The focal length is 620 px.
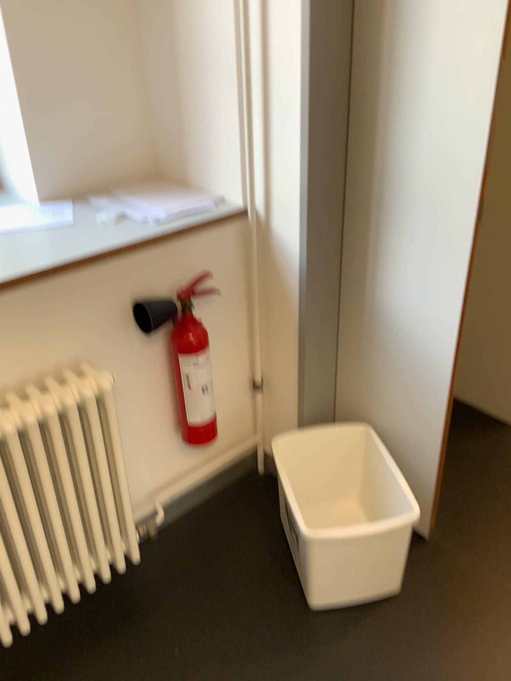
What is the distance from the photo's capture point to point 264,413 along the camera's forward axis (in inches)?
83.7

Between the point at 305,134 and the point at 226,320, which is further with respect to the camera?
the point at 226,320

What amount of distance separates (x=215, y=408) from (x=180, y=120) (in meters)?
0.90

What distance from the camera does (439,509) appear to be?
2010 millimetres

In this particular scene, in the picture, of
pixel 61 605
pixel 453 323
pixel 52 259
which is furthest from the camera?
pixel 61 605

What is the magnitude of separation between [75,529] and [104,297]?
0.59 meters

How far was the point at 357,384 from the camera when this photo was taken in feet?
6.30

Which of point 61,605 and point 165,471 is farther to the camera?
point 165,471

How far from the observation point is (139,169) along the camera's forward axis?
2.01 meters

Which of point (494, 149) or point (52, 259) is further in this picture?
point (494, 149)

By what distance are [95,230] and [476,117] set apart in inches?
37.3

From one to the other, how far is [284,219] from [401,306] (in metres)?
0.39

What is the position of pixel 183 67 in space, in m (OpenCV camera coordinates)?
(-0.21, -0.78, 1.74)

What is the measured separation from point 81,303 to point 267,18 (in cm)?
83

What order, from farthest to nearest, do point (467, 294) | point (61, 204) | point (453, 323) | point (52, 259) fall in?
point (467, 294) → point (61, 204) → point (453, 323) → point (52, 259)

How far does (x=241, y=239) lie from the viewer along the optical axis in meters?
1.80

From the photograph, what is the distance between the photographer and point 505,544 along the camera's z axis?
1884mm

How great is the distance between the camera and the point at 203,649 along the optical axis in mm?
1621

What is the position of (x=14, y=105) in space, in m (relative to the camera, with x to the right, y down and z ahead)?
(-0.68, -0.66, 1.73)

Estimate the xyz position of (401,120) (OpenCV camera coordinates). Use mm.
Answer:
(348, -525, 1459)

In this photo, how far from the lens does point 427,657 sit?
158 centimetres

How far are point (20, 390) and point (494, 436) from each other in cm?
172

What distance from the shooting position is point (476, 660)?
62.0 inches
